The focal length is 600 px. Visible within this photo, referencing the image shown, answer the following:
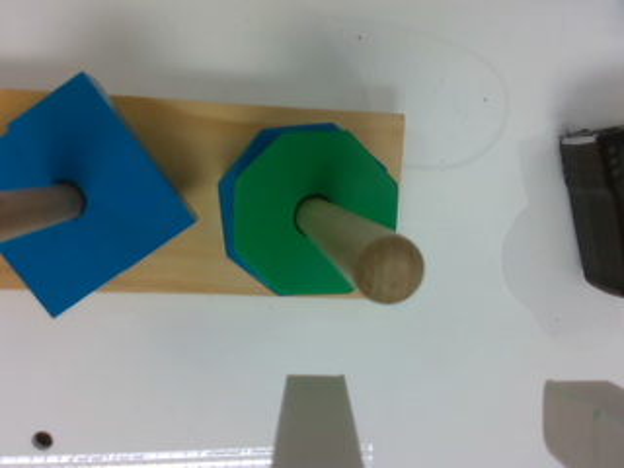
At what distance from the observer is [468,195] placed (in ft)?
0.993

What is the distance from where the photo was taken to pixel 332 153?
22.5cm

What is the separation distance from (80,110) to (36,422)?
0.165 meters

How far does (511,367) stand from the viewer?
316mm

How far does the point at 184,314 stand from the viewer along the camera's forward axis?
0.297 meters

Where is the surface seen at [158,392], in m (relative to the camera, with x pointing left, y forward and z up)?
(0.077, 0.300, -0.080)

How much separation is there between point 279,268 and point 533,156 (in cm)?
15.3

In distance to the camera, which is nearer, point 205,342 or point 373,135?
point 373,135

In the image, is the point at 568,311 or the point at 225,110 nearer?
the point at 225,110

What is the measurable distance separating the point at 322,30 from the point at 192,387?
0.186 m

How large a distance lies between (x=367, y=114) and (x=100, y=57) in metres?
0.126

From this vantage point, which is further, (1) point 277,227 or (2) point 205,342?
(2) point 205,342

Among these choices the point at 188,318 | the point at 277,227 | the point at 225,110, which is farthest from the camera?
the point at 188,318

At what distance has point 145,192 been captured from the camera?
8.99 inches

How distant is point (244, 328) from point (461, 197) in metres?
0.127

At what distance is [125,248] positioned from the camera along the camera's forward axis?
23.1 centimetres

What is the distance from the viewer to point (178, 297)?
29.5 centimetres

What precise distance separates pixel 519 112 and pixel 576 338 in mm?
122

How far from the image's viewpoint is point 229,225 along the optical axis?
9.68 inches

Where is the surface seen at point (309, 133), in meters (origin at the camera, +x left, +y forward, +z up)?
(0.001, 0.222, 0.037)

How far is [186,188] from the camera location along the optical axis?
10.63 inches

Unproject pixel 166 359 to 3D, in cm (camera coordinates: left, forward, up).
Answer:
(7.3, 29.9, -6.3)

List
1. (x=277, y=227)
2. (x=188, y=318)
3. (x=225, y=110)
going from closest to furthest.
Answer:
(x=277, y=227)
(x=225, y=110)
(x=188, y=318)
